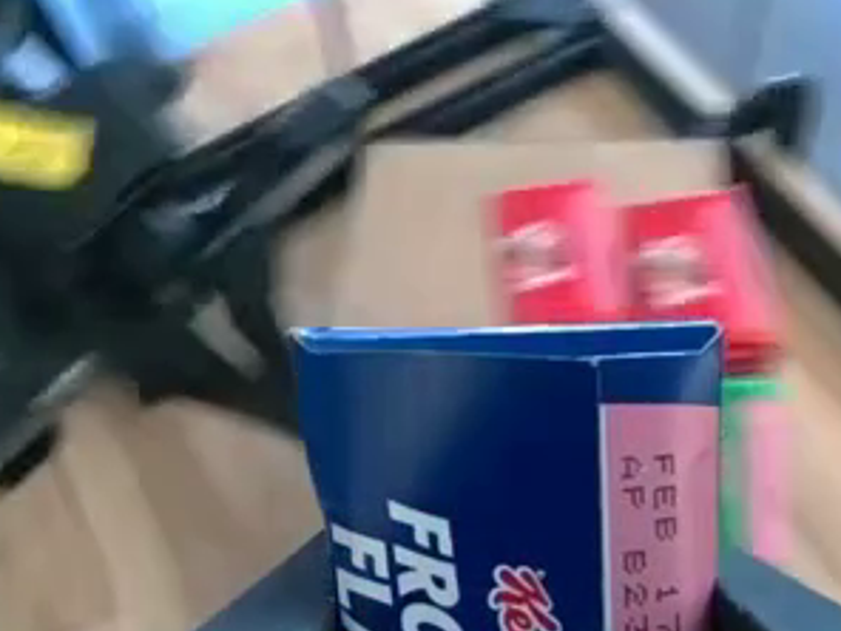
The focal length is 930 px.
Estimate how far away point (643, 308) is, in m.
0.315
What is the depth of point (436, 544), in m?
0.078
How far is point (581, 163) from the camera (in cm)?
50.4
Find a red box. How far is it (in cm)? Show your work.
Pixel: (561, 254)
Opposite edges: (498, 263), (619, 247)
Apparent size = √((619 − 498)² + (263 − 247)²) = 122 px
Real size ≈ 4.3 cm
Distance from the camera = focal length × real size ÷ apparent size = 930 × 4.3 ÷ 122 = 32.8 cm
